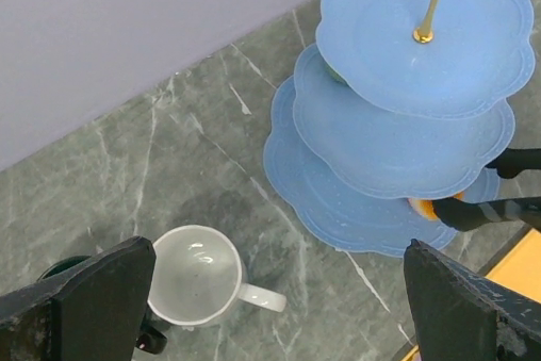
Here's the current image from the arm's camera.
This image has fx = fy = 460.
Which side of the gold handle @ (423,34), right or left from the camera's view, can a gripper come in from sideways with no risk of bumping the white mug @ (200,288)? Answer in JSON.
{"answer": "right"}
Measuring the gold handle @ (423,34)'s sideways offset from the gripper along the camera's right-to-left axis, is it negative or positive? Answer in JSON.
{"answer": "negative"}
